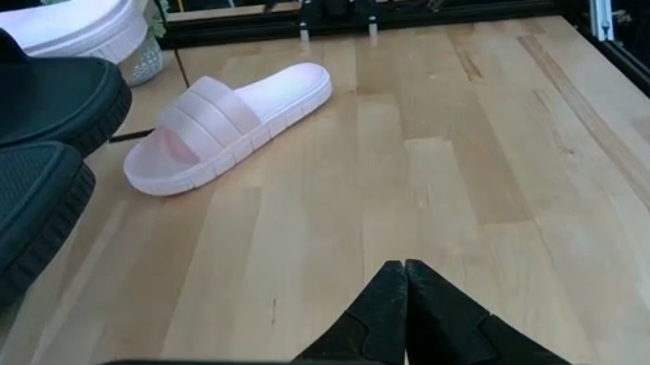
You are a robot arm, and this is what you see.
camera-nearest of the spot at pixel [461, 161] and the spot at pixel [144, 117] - The spot at pixel [461, 161].
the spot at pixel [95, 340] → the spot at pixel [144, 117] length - 0.318 metres.
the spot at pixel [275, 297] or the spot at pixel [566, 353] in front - The spot at pixel [566, 353].
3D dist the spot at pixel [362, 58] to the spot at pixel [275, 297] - 0.408 metres.
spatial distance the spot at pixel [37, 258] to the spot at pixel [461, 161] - 0.348 metres.
